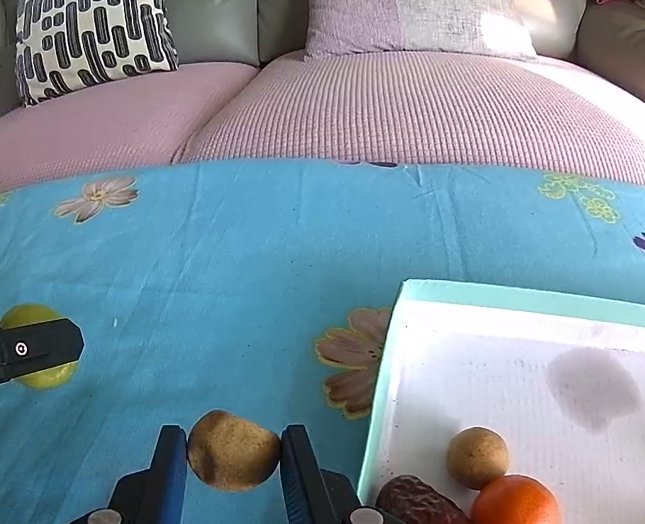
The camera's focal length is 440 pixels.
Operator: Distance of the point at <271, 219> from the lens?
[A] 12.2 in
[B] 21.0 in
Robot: [A] 12.2 in
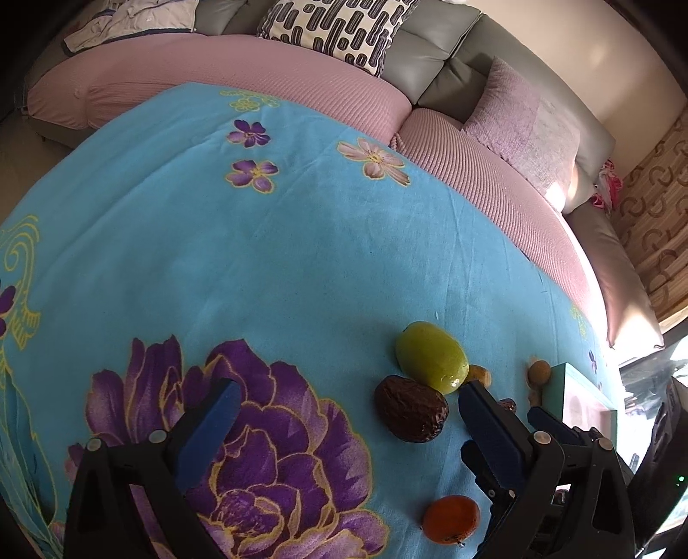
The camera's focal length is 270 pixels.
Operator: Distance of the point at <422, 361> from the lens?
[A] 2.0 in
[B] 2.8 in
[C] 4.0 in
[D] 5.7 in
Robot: [D] 5.7 in
